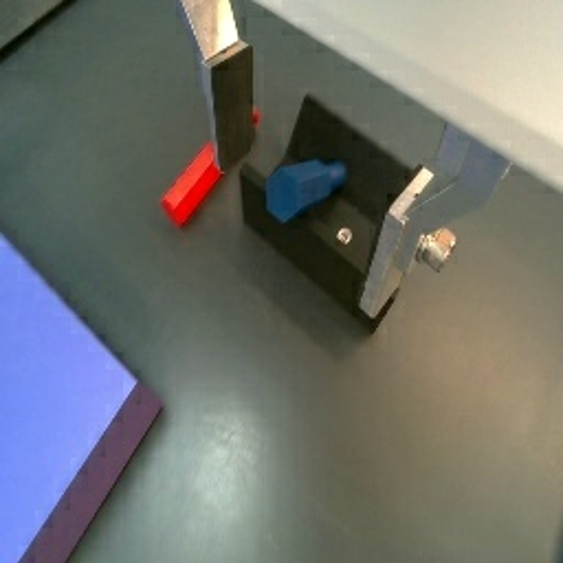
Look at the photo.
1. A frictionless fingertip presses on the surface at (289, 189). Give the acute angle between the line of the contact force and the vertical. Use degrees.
52°
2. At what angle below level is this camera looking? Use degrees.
64°
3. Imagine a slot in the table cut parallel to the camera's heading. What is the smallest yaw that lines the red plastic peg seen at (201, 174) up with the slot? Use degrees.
33°
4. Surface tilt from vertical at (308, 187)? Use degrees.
21°
